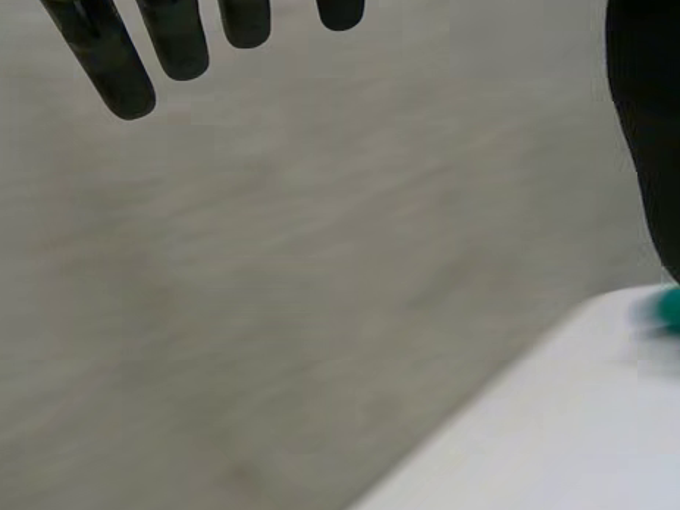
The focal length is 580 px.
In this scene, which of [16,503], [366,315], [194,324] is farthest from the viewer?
[366,315]

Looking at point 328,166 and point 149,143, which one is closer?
point 149,143

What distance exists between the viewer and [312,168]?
27.85 inches

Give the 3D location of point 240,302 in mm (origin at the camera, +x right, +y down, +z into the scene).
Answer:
(-109, 51, 636)

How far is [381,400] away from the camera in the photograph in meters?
0.705

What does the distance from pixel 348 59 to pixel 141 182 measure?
32.6 cm

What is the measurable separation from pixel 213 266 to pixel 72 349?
0.159m

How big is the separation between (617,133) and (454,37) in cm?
39.6

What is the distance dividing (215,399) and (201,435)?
3.8 cm

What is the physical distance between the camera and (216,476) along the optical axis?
595 mm

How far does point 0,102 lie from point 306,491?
19.85 inches

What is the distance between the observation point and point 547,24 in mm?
987

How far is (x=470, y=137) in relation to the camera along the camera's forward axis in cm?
85.2

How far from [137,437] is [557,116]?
80.4 cm

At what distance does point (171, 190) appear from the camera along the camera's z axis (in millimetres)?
618

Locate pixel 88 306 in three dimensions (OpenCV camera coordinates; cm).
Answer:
(-24.1, 4.9, 56.1)

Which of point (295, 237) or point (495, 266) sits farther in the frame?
point (495, 266)

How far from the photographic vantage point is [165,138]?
62.3cm

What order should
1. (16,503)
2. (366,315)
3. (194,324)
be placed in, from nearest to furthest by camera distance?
(16,503) < (194,324) < (366,315)

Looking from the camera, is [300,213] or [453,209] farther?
[453,209]

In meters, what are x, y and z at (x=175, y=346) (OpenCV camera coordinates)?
(-0.167, 0.093, 0.595)

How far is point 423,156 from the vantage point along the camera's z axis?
0.800 meters

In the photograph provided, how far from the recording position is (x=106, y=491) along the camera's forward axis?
0.544 meters
